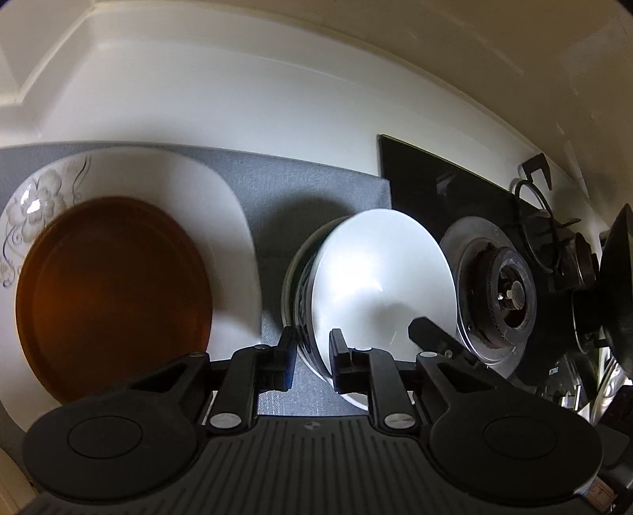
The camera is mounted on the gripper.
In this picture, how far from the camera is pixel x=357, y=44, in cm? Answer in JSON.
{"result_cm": 25.1}
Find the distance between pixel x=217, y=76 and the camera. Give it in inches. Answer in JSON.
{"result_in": 9.4}
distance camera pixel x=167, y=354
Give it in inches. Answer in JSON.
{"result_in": 6.7}
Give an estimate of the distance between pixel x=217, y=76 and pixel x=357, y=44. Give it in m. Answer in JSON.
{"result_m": 0.151}
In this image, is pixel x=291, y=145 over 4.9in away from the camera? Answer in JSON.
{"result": true}
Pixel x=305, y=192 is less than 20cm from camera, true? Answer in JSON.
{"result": false}
